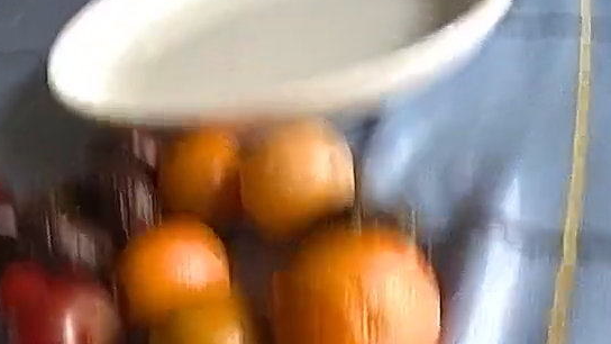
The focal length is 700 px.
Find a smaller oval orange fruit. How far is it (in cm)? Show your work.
Position in the image: (174, 264)
Opposite edges: (118, 289), (222, 244)
Apparent span = sqrt((222 - 118)^2 + (289 - 244)^2) = 113 px
Real span: about 3.7 cm
Depth = focal length * real span / apparent span = 700 * 3.7 / 113 = 22.9 cm
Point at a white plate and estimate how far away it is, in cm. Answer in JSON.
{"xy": [330, 10], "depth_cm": 38.7}
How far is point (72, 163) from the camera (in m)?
0.345
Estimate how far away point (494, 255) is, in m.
0.225
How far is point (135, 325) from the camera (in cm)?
22.4
